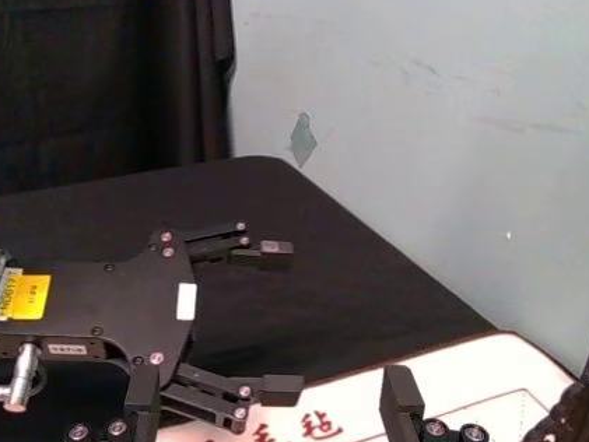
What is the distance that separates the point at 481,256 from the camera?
0.484m

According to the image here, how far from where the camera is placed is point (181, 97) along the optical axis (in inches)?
34.30

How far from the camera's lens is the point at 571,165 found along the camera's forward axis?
39.3cm

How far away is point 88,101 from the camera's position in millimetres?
823

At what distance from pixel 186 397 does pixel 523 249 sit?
30.9 centimetres

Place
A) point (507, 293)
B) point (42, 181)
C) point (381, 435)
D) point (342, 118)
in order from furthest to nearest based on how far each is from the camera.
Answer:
point (42, 181) > point (342, 118) > point (507, 293) > point (381, 435)

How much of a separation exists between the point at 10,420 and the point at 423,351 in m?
0.301

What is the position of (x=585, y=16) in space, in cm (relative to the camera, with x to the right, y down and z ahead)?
(18.4, -13.0, 36.2)

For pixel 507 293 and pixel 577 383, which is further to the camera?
pixel 507 293

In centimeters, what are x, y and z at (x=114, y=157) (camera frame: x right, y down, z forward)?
(-29.7, -10.5, 88.3)

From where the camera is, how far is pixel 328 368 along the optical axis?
1.364 ft

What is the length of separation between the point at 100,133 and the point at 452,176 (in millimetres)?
581

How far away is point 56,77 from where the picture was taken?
0.781 m

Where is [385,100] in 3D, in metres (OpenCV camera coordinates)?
(0.090, -0.121, 0.557)

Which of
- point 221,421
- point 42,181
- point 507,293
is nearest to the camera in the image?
point 221,421

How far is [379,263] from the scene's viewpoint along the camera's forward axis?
0.547m

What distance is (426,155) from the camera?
0.521 m

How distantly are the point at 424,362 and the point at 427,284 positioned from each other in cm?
11.0

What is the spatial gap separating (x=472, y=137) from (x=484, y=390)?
0.655 feet

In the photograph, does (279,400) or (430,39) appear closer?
(279,400)

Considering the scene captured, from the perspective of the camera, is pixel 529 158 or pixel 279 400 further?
pixel 529 158

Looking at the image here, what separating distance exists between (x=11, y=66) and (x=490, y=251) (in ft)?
2.183

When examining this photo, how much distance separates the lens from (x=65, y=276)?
10.32 inches
